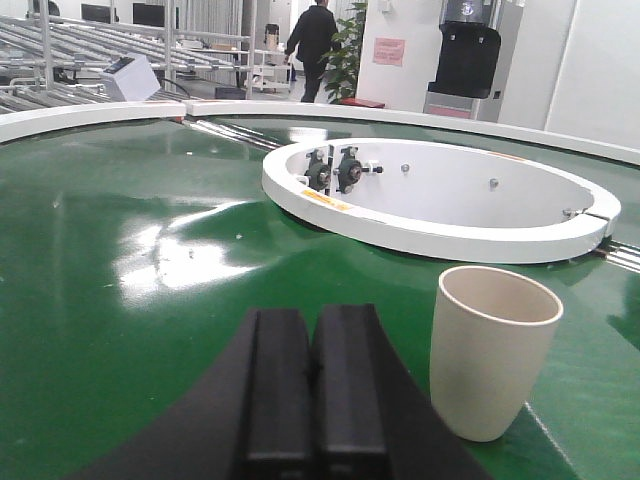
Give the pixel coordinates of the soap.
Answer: I can't see the soap here.
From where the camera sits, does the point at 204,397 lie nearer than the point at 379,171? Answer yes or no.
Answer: Yes.
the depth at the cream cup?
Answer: 0.302 metres.
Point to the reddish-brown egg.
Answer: I can't find the reddish-brown egg in this picture.
